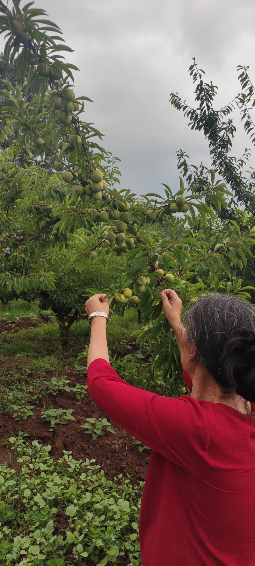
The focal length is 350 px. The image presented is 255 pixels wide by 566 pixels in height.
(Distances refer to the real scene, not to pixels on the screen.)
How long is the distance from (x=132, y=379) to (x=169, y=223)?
138cm

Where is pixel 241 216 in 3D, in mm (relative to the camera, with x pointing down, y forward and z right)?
(-1071, 5637, 1832)

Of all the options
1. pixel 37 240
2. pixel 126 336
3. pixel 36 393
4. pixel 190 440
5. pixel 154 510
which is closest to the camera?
pixel 190 440

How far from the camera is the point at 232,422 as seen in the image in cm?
103

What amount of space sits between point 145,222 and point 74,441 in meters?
2.20

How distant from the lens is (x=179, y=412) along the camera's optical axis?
1.01 meters

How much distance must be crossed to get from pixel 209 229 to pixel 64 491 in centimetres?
482

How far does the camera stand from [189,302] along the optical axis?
1.98 meters

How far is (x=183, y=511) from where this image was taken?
1131 mm

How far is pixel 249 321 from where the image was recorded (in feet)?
3.73

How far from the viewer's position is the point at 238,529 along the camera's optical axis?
1.05m

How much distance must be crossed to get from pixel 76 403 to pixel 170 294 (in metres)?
2.46

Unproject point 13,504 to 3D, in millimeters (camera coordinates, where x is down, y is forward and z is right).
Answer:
(1541, 2447, -793)

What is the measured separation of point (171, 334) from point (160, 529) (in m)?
0.98

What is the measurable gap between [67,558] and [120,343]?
4163 millimetres

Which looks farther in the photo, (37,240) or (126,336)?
(126,336)

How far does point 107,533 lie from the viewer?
2188mm

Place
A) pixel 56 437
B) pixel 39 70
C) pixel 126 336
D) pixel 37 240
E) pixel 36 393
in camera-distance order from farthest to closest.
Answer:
pixel 126 336
pixel 37 240
pixel 36 393
pixel 56 437
pixel 39 70

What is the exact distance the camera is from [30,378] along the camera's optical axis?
439 centimetres

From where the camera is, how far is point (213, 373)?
43.4 inches

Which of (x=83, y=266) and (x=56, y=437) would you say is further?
(x=56, y=437)

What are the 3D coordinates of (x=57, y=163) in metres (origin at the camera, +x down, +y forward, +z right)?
(-0.69, 2.04, -0.41)

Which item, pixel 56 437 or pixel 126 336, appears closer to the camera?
pixel 56 437
